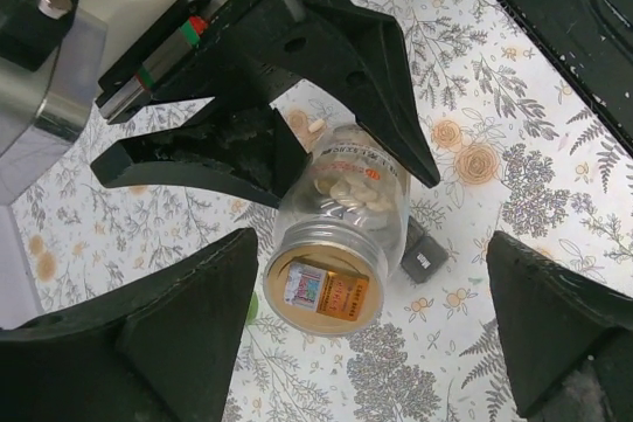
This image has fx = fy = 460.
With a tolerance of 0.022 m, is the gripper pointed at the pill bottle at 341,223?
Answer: yes
